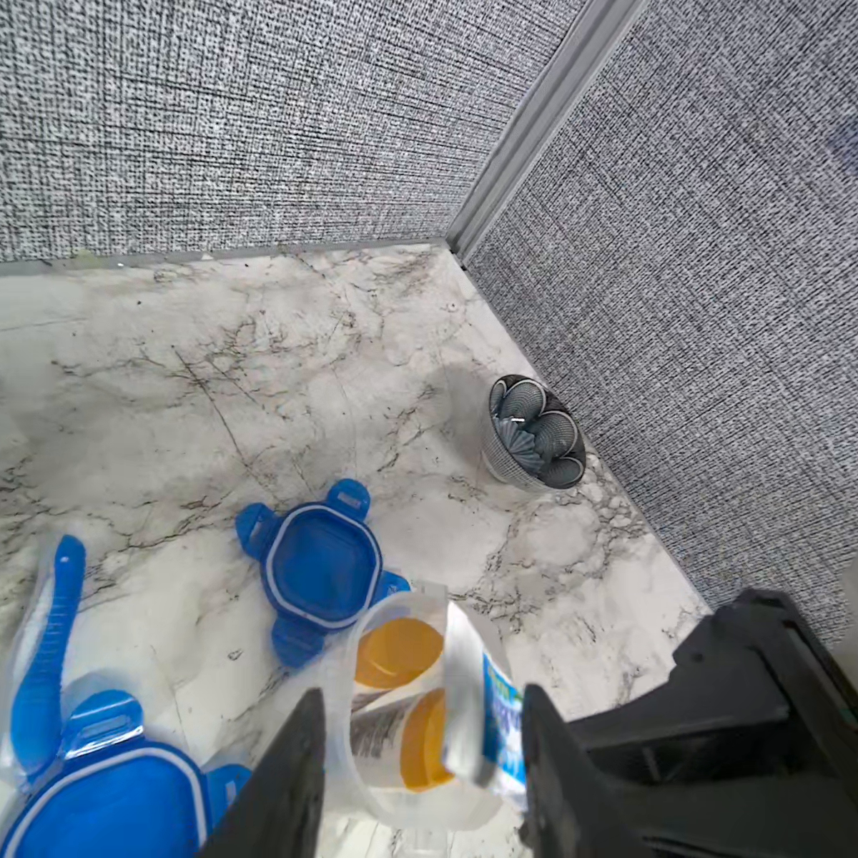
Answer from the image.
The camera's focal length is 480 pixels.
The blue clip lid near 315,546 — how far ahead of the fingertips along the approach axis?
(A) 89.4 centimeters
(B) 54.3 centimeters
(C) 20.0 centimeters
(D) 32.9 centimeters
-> (C) 20.0 centimeters
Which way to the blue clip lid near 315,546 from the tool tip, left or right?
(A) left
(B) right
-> (A) left
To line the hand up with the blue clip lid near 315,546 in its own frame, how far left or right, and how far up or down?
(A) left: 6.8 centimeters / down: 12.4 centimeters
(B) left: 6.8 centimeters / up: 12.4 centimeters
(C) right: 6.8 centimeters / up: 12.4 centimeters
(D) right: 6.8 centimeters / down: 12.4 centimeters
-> (A) left: 6.8 centimeters / down: 12.4 centimeters
